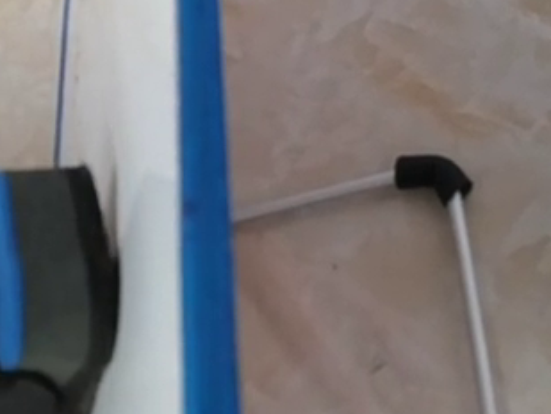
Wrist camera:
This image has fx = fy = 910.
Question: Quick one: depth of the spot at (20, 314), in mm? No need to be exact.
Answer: 149

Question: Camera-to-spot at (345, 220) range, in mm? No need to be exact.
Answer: 300

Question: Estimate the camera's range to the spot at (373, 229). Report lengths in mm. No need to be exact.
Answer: 295

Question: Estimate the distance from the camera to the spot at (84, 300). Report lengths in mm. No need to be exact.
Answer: 152

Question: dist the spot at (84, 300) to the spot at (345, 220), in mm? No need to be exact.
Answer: 159

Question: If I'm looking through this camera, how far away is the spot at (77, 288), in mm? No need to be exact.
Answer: 152

